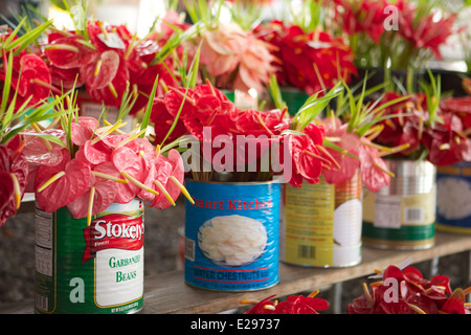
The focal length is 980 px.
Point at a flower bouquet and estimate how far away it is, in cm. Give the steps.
Location: (234, 179)
Opposite edges: (197, 58), (239, 290)
Size in the image = sqrt((239 - 197)^2 + (290 - 58)^2) = 236 px
True size: about 37.9 cm
Depth = focal length * true size / size in the image = 980 * 37.9 / 236 = 157.4 cm
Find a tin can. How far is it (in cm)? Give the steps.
Location: (90, 261)
Opposite edges: (35, 289), (143, 231)
Size in the image = sqrt((143 - 35)^2 + (289 - 231)^2) = 123 px
True size: about 18.2 cm
Depth = focal length * true size / size in the image = 980 * 18.2 / 123 = 145.0 cm
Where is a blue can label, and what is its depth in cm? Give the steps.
Location: (232, 236)
Opposite edges: (227, 290), (237, 183)
Size in the image = sqrt((237 - 227)^2 + (290 - 183)^2) = 107 px
True size: about 17.5 cm
Depth = focal length * true size / size in the image = 980 * 17.5 / 107 = 160.3 cm
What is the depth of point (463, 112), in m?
2.03
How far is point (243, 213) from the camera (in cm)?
157.3
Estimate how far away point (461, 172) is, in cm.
210.2
